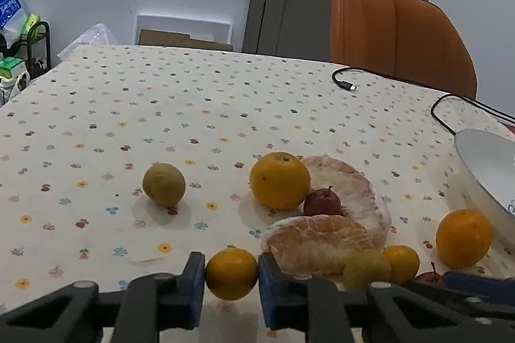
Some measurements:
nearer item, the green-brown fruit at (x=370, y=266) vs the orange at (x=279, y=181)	the green-brown fruit
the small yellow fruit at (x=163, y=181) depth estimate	212mm
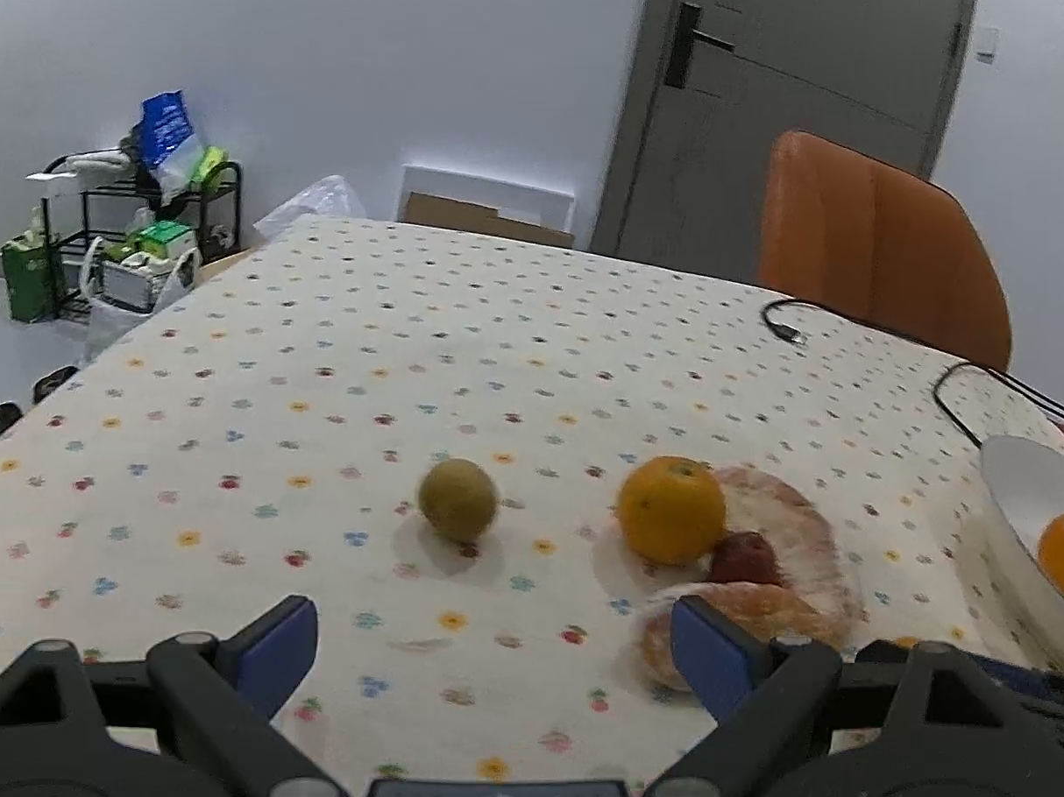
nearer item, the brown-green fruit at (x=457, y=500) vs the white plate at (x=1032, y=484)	the brown-green fruit
